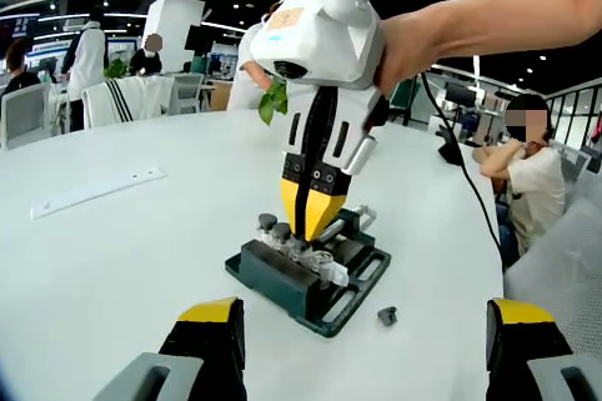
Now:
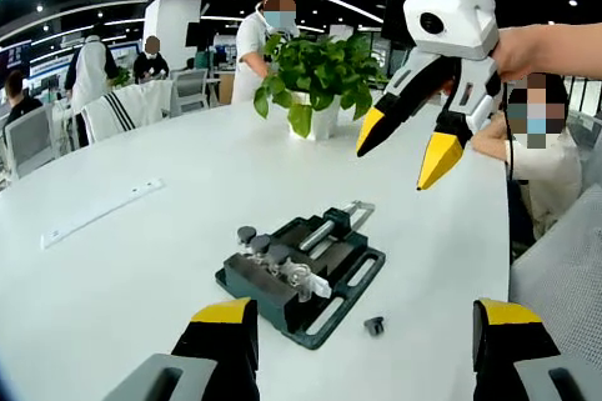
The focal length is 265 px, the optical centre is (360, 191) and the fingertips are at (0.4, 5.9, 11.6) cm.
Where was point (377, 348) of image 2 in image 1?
[389, 338]
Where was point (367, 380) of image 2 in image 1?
[383, 366]
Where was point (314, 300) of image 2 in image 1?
[331, 289]
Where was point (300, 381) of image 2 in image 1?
[316, 366]
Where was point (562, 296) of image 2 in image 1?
[556, 297]
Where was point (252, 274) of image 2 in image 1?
[271, 259]
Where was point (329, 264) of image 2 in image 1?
[343, 257]
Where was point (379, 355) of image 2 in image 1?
[391, 344]
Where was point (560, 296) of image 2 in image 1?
[553, 297]
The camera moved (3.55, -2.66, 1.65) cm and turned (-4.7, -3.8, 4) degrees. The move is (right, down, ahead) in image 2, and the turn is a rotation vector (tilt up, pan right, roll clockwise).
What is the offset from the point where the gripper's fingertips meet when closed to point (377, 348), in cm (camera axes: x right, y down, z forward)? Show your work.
In image 1: (389, 338)
Lens distortion: too large to triangulate
Estimated depth ≈ 20.3 cm
Right of the camera ≈ 1.5 cm
Down from the camera ≈ 13.8 cm
Offset = (right, down, depth) - fingertips = (1.5, 13.8, 20.3) - (0.4, 5.9, 11.6) = (1.1, 7.9, 8.7) cm
Between the fingers? no
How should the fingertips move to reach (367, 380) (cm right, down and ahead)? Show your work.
In image 1: (383, 366)
Lens distortion: too large to triangulate
Estimated depth ≈ 17.4 cm
Right of the camera ≈ 0.6 cm
Down from the camera ≈ 15.2 cm
Offset = (right, down, depth) - fingertips = (0.6, 15.2, 17.4) - (0.4, 5.9, 11.6) = (0.2, 9.3, 5.8) cm
Between the fingers? no
